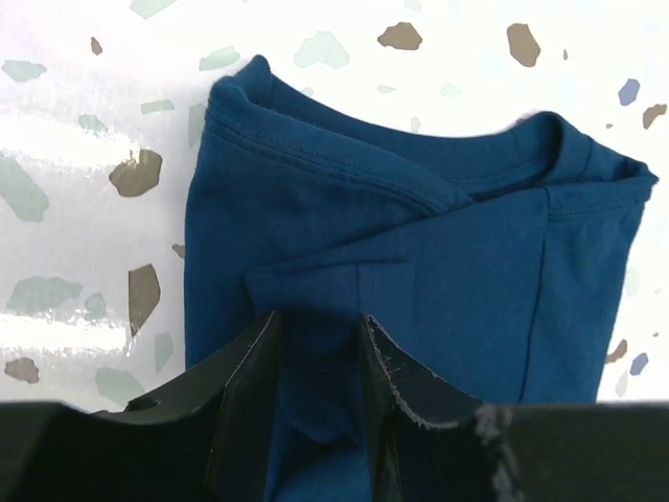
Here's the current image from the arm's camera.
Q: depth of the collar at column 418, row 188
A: around 6.5 inches
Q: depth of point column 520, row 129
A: around 7.3 inches
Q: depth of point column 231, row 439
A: around 3.0 inches
